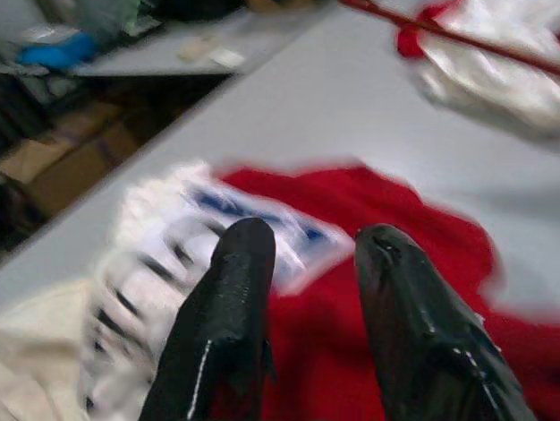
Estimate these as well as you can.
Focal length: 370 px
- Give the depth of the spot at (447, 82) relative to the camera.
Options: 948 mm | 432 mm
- 432 mm
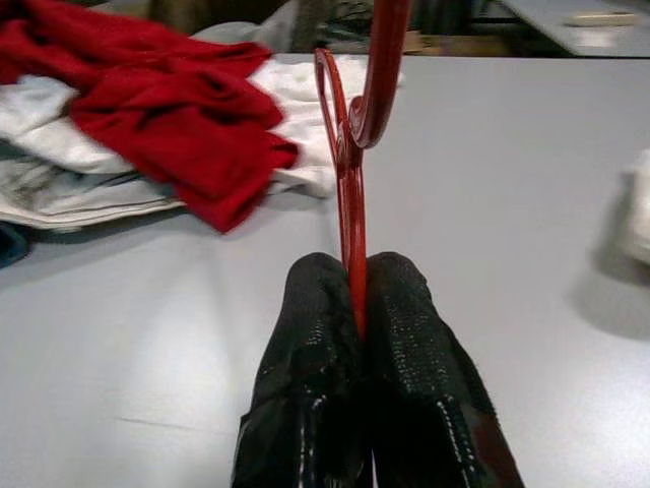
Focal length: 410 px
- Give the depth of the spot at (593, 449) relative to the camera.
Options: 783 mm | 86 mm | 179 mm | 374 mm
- 179 mm
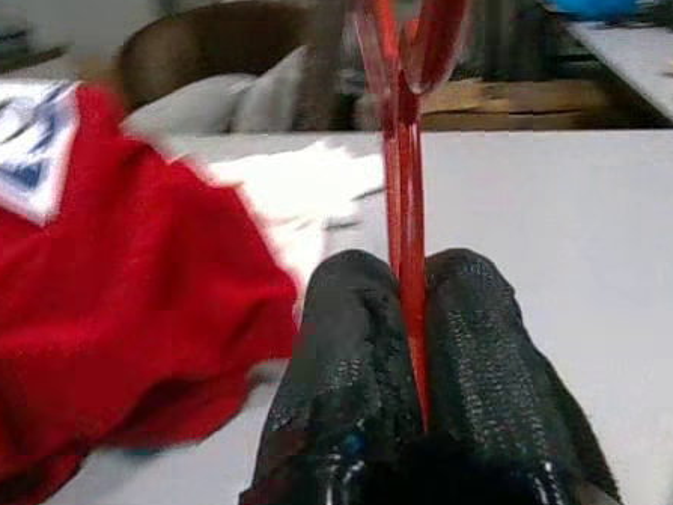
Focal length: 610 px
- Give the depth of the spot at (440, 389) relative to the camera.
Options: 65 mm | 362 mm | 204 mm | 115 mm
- 65 mm
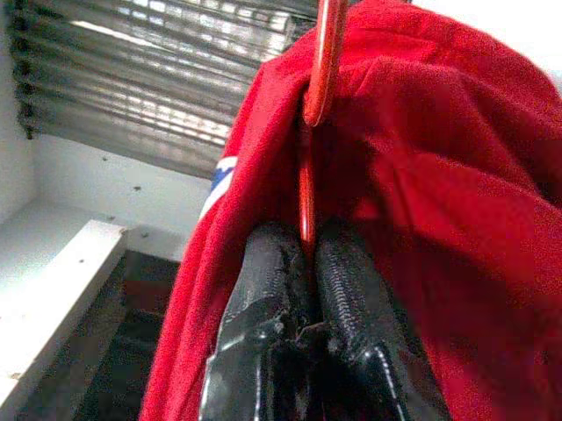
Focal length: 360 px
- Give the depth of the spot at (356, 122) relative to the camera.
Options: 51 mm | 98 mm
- 98 mm
